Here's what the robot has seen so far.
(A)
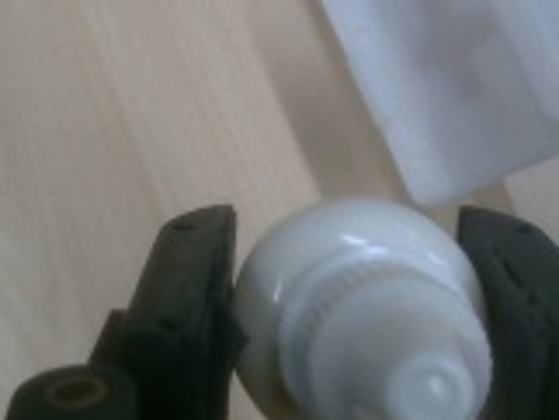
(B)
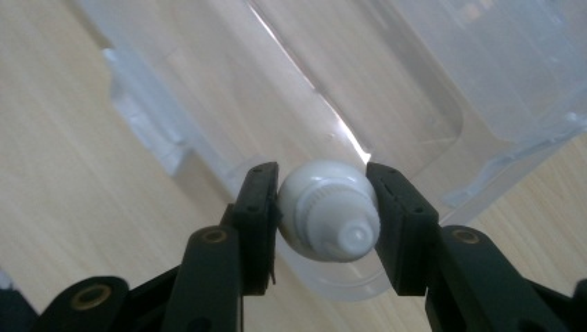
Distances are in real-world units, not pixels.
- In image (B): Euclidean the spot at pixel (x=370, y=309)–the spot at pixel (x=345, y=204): 23 centimeters.
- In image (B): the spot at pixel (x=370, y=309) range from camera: 26 centimeters.
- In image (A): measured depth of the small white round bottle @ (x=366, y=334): 8 centimeters.
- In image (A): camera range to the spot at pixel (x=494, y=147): 18 centimeters.
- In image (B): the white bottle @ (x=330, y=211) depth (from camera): 8 centimeters.
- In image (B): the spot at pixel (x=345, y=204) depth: 8 centimeters.
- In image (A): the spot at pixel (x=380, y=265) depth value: 8 centimeters.
